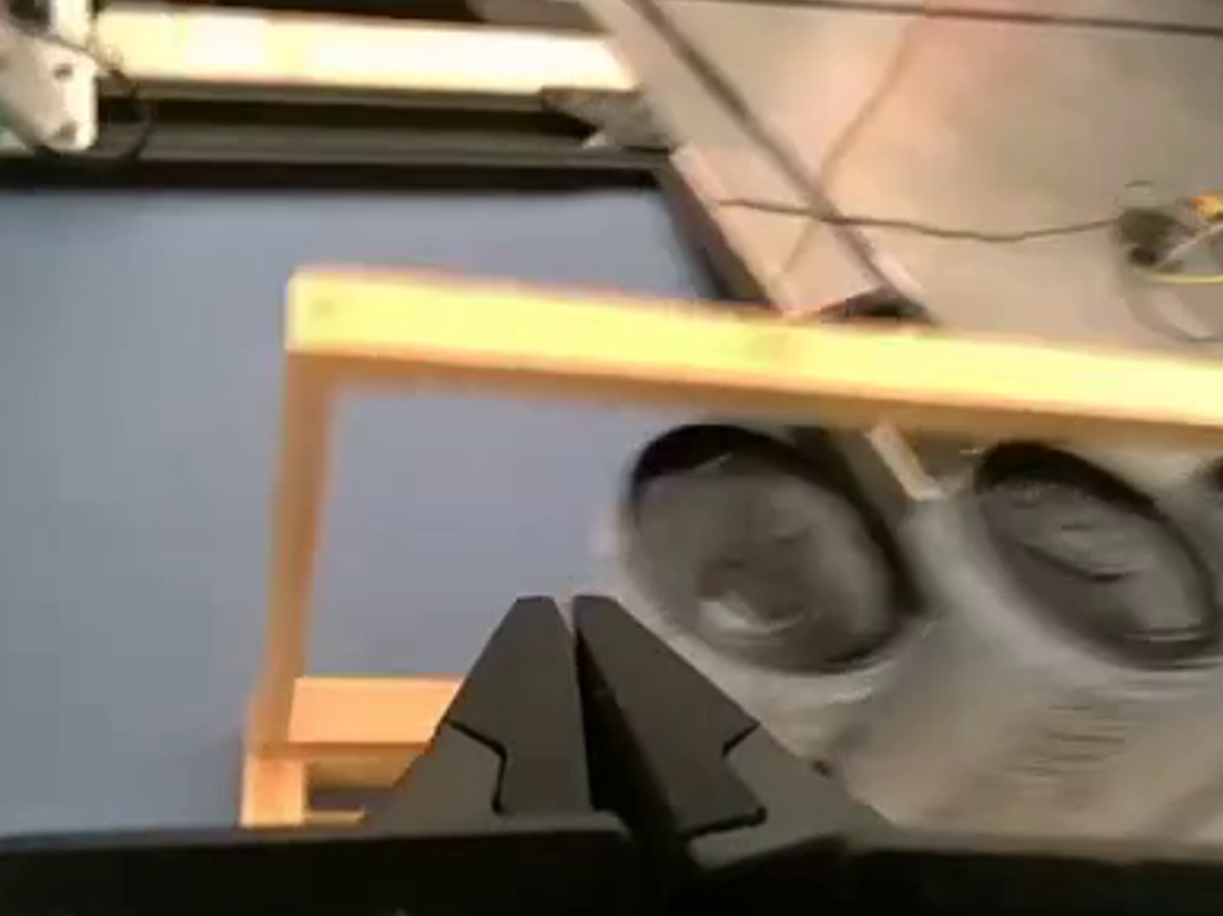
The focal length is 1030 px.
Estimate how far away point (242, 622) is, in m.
0.32
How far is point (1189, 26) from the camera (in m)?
3.50
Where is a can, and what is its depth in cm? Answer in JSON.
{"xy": [1082, 641], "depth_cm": 17.5}
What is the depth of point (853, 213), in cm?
218.9
